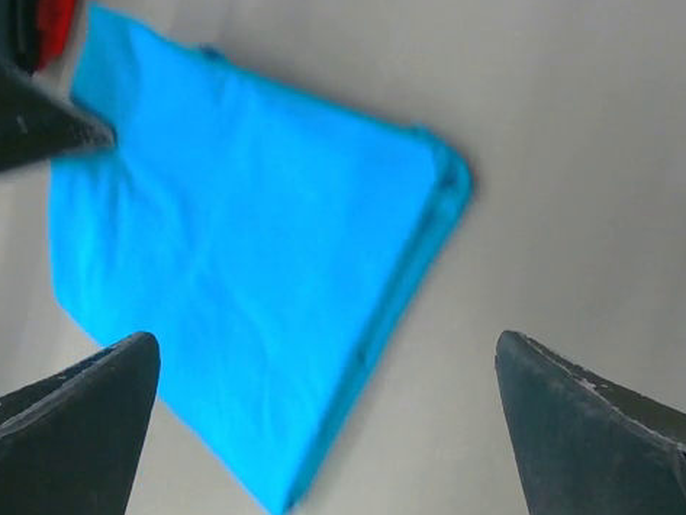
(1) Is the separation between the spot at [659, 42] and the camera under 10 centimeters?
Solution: no
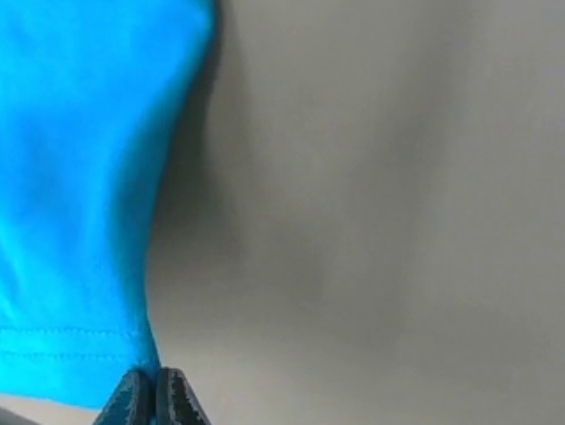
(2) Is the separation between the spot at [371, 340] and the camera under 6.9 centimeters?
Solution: no
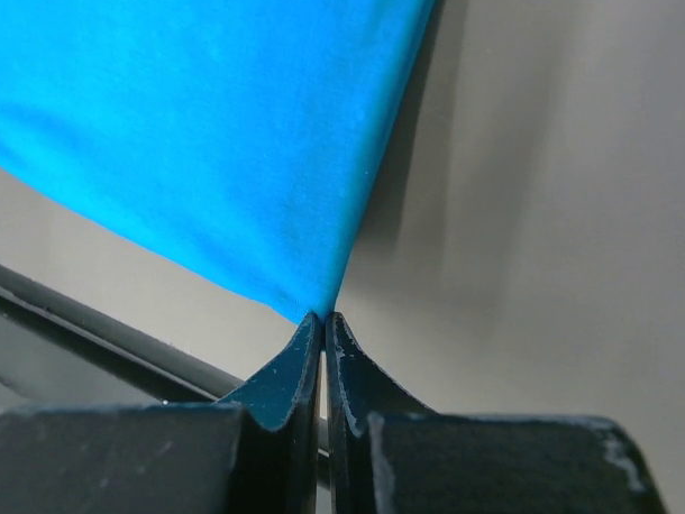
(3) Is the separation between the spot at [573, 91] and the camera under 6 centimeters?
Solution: no
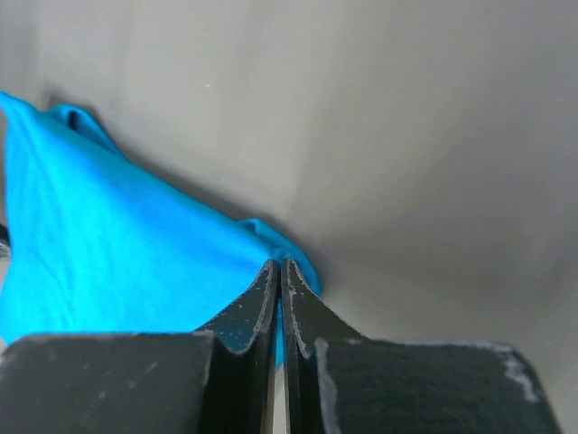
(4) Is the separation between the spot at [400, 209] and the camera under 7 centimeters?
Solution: no
